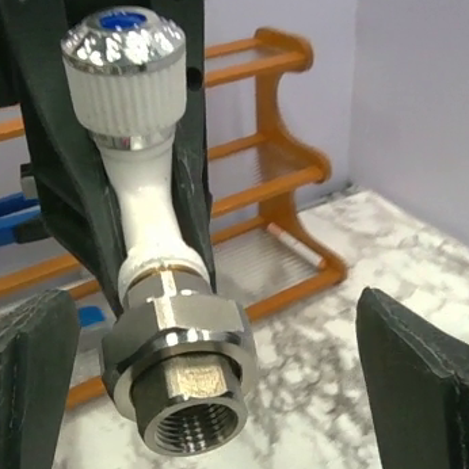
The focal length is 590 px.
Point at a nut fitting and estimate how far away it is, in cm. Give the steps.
Pixel: (178, 349)
Edges: (156, 271), (201, 451)
Size in pixels = √((201 − 156)² + (451 − 271)²) = 186 px
Real size ≈ 4.8 cm
Depth = focal length × real size / size in pixels = 590 × 4.8 / 186 = 15.2 cm
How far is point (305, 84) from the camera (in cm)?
92.9
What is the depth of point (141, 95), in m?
0.177
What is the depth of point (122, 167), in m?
0.196
